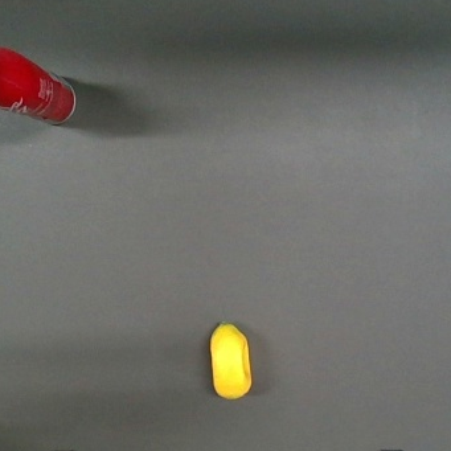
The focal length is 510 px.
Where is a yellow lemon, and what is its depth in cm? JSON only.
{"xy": [230, 359], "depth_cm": 55.9}
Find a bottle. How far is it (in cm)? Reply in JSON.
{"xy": [9, 82], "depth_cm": 42.1}
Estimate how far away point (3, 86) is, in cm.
41.7
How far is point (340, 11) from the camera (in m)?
0.540
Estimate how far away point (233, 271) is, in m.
0.588
